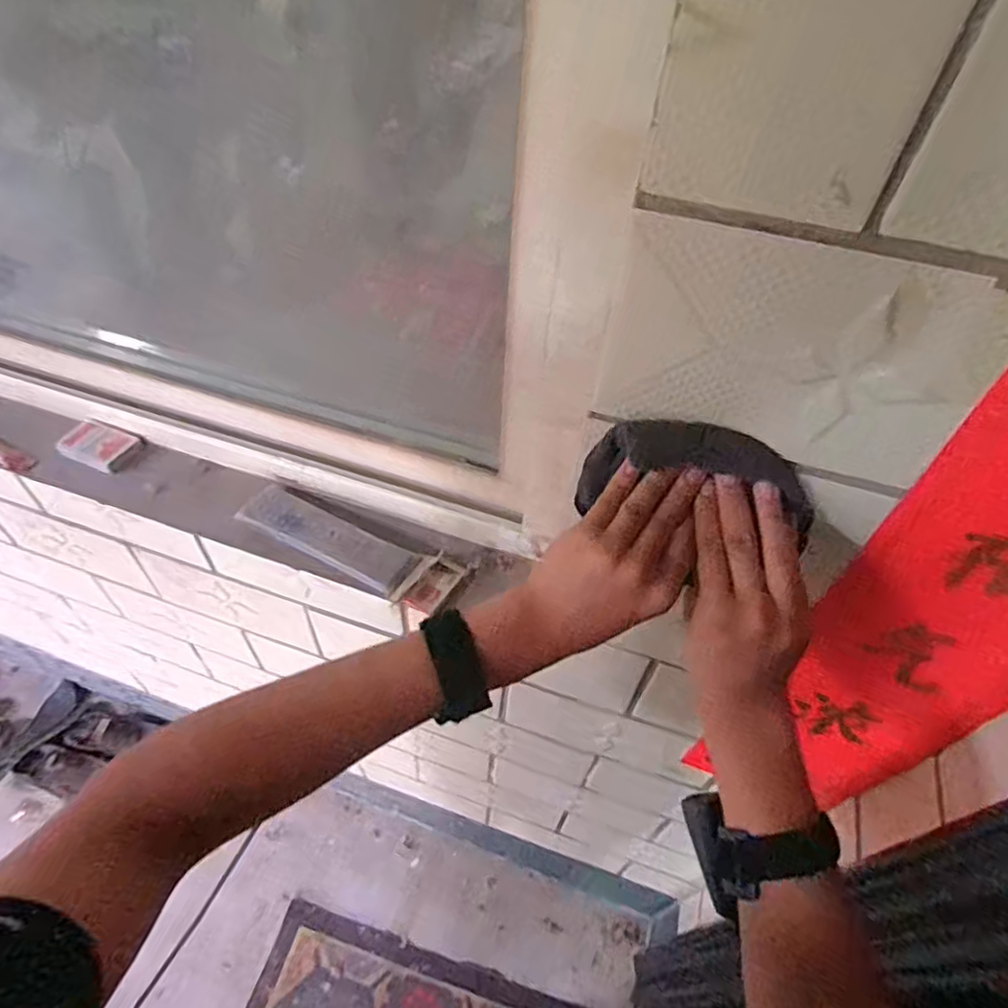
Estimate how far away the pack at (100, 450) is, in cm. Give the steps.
Edges: (65, 433), (132, 459)
True size ≈ 9.3 cm
Size in the image = √((132 − 65)² + (459 − 433)²) = 72 px
Focal length ≈ 610 px
Distance from the camera = focal length × true size ÷ size in the image = 610 × 9.3 ÷ 72 = 78.8 cm
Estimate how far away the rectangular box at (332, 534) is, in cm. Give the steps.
Edges: (246, 503), (414, 581)
True size ≈ 21.5 cm
Size in the image = √((414 − 246)² + (581 − 503)²) = 185 px
Distance from the camera = focal length × true size ÷ size in the image = 610 × 21.5 ÷ 185 = 70.9 cm
